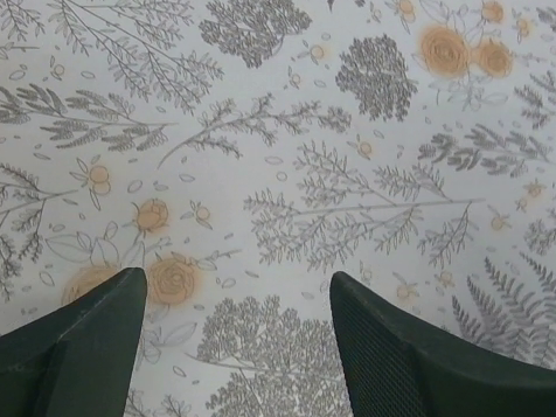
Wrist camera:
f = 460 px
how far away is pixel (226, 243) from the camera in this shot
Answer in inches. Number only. 10.7
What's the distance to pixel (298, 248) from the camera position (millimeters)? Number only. 283
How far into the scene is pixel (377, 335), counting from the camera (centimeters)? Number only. 9.7
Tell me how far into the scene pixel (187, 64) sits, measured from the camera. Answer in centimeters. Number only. 28.5
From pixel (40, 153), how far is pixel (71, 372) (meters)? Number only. 0.202
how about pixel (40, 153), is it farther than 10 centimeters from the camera Yes.
